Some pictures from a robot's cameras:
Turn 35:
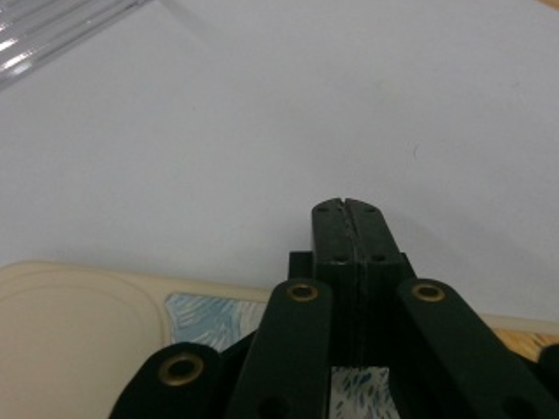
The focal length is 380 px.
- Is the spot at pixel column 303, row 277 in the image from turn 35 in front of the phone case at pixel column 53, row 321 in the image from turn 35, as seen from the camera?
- yep
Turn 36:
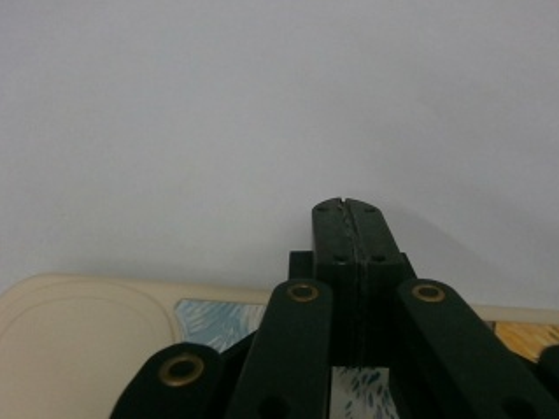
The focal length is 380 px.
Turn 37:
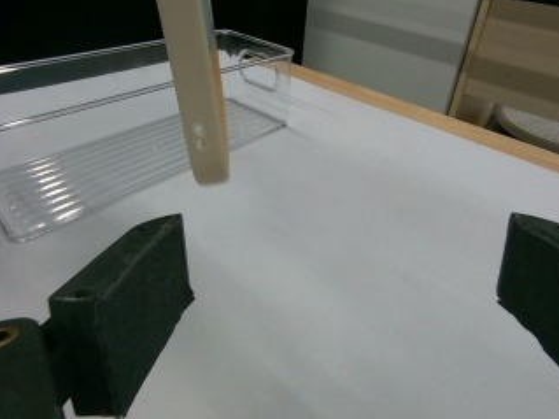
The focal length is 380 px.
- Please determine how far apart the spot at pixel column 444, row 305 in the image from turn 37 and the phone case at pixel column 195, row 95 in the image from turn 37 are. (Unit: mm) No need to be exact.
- approx. 175 mm
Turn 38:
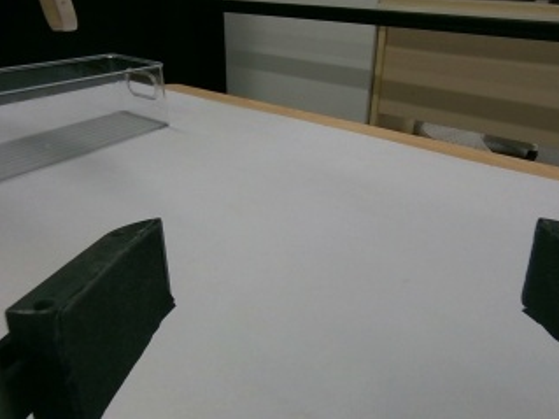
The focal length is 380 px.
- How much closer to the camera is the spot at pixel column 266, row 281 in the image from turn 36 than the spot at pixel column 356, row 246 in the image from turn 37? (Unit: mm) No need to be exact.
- 136 mm
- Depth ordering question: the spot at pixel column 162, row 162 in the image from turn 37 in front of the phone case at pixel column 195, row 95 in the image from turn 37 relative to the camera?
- nope
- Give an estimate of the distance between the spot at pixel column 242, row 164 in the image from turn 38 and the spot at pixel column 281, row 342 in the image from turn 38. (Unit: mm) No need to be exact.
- approx. 225 mm
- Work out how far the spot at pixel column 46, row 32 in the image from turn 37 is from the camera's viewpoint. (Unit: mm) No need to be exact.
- approx. 853 mm
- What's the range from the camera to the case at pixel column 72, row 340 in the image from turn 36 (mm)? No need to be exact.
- approx. 88 mm
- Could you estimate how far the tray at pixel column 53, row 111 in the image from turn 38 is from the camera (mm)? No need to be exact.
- approx. 375 mm
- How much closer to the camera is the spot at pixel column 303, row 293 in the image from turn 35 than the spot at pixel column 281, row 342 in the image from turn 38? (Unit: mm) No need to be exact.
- 128 mm
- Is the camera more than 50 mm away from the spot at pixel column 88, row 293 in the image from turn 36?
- yep
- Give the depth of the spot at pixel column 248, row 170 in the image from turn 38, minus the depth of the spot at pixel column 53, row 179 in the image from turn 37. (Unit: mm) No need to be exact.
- 119 mm
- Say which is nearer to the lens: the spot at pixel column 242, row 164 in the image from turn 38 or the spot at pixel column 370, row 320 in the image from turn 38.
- the spot at pixel column 370, row 320 in the image from turn 38
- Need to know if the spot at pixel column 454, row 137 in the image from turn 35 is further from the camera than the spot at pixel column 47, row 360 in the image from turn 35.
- yep
